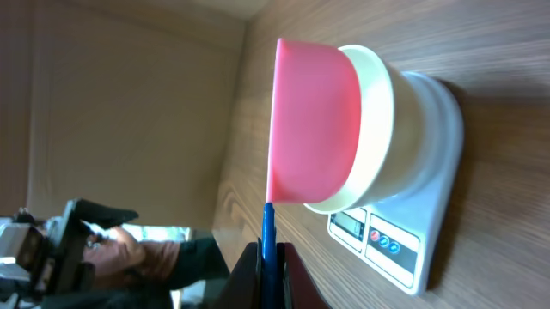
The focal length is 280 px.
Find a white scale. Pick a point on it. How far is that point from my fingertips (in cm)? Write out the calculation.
Where the fingertips would meet: pixel (271, 256), depth ≈ 9.5 cm
White scale: pixel (387, 231), depth ≈ 29.8 cm
Forward = object depth − fingertip depth = 29.8 − 9.5 = 20.3 cm
Right of the fingertips ≈ 12.4 cm
Down from the fingertips ≈ 4.8 cm
Straight-line distance = √(forward² + right² + down²) = √(20.3² + 12.4² + 4.8²) = 24.3 cm
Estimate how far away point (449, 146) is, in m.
0.248
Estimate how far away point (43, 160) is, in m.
0.843
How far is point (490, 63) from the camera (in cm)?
24.5
